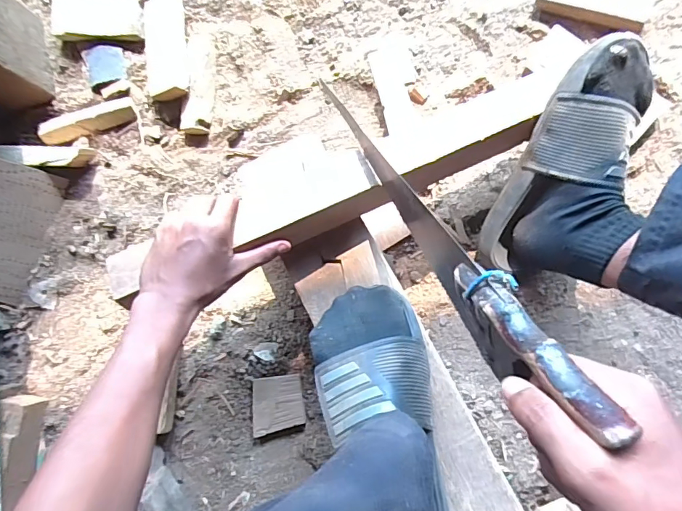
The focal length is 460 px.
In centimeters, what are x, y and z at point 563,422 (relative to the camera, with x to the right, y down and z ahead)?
(10.6, 7.9, 21.6)

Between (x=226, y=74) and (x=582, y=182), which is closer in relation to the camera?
(x=582, y=182)

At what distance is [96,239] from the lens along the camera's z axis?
1.986 feet

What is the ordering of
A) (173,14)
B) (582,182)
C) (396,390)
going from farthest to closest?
1. (173,14)
2. (582,182)
3. (396,390)

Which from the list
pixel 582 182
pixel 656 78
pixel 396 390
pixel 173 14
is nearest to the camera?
pixel 396 390

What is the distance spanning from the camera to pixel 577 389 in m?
0.222

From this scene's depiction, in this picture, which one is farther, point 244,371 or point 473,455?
point 244,371

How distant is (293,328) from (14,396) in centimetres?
36.4

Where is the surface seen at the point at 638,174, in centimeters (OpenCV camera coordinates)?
(35.9, -9.8, 55.0)

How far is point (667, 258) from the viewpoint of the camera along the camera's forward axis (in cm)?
36.8

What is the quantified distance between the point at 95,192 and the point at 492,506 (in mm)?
600

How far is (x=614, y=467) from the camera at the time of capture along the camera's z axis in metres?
0.199

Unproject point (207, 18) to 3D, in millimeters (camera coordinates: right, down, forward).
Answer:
(-178, -315, 606)

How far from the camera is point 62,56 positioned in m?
0.616

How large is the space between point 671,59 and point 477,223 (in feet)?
1.009

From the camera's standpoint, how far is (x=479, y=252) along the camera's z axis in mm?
550

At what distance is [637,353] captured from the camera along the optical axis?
541mm

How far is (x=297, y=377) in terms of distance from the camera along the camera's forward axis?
0.567 m

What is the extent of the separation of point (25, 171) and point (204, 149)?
0.215 metres

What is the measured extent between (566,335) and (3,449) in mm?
689

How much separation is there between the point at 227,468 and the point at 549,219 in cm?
47.8

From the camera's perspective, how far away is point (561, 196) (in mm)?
461

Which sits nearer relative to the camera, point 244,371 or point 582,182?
point 582,182
